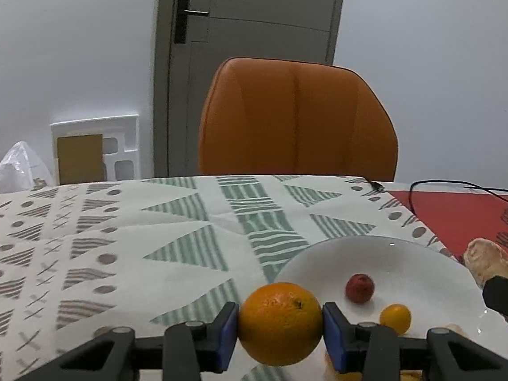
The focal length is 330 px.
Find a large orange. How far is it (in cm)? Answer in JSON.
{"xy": [281, 316], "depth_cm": 12.9}
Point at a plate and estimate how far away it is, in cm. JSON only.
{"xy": [410, 274], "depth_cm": 28.3}
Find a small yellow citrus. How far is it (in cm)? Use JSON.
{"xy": [395, 316], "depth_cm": 22.6}
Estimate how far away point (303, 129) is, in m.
0.735
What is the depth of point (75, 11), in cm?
103.0
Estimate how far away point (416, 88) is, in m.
1.037
